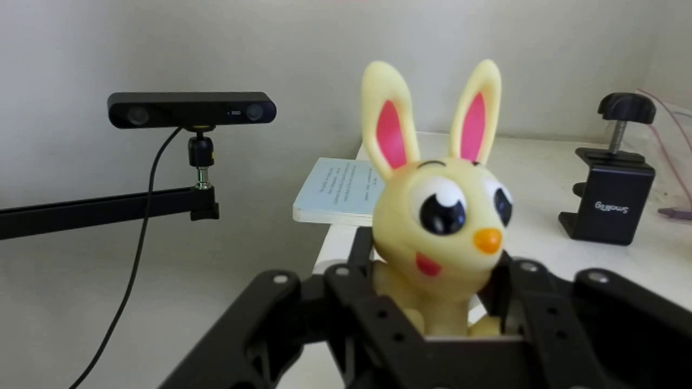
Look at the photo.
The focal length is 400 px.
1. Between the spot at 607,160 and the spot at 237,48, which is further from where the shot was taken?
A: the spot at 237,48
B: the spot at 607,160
A
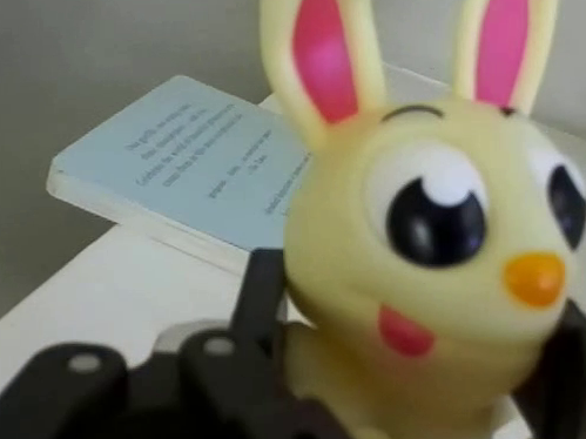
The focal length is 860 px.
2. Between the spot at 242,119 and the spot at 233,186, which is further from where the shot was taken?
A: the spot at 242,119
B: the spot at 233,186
A
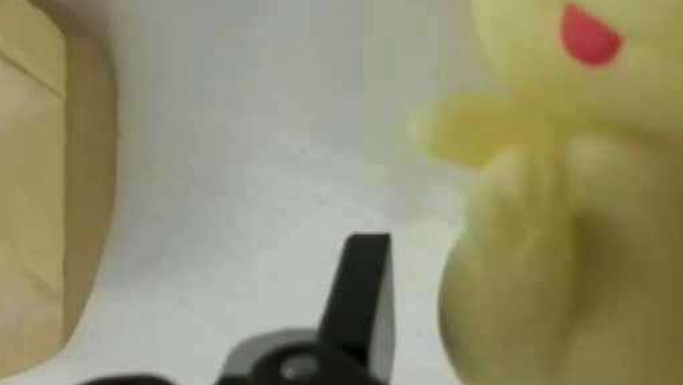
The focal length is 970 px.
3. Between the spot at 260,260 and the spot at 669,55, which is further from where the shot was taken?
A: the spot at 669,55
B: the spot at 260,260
B
